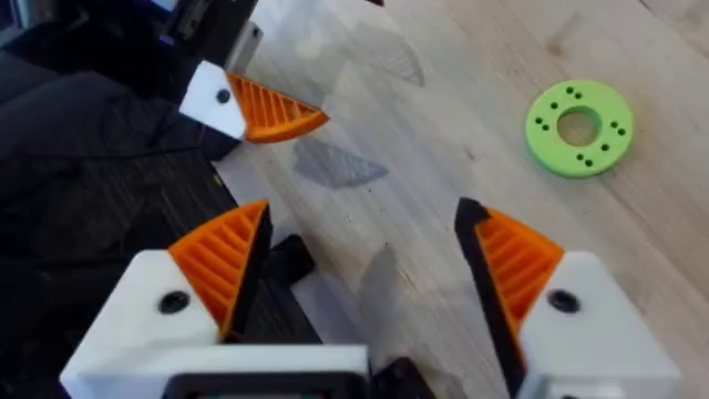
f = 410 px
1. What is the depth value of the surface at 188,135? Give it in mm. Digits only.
1489
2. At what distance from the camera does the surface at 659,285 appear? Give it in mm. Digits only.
354
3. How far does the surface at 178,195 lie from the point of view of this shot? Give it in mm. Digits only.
1466
